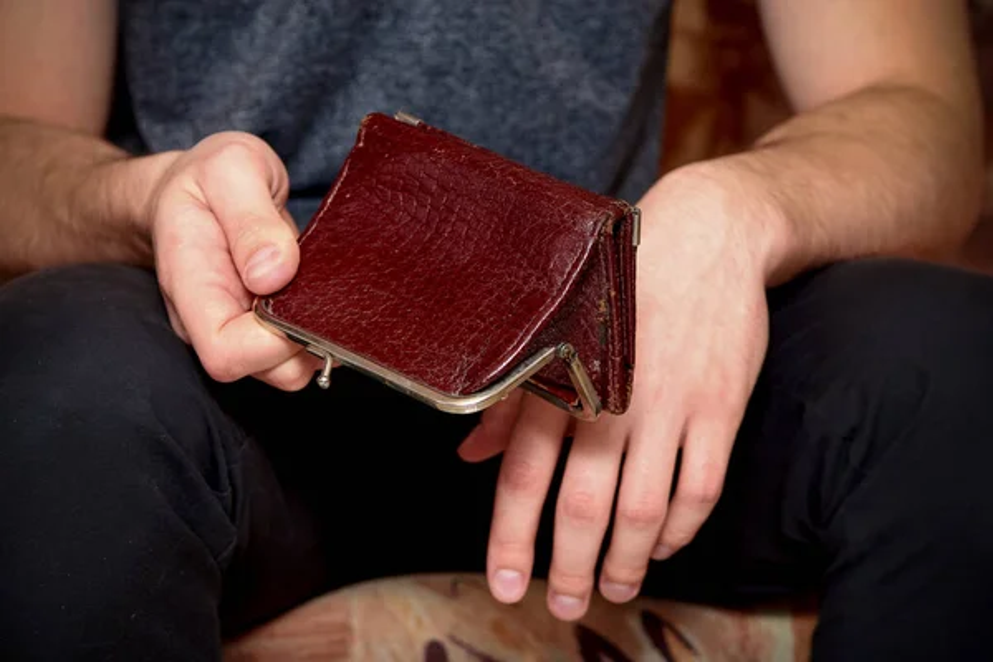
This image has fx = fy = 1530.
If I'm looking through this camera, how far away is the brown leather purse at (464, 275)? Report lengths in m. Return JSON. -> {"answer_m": 0.502}
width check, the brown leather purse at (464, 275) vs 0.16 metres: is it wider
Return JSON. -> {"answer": false}
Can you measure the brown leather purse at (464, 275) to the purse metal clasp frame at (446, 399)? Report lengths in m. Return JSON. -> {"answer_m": 0.046}
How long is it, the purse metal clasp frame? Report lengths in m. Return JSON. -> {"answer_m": 0.111}
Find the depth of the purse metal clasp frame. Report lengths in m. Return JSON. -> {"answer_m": 0.481}
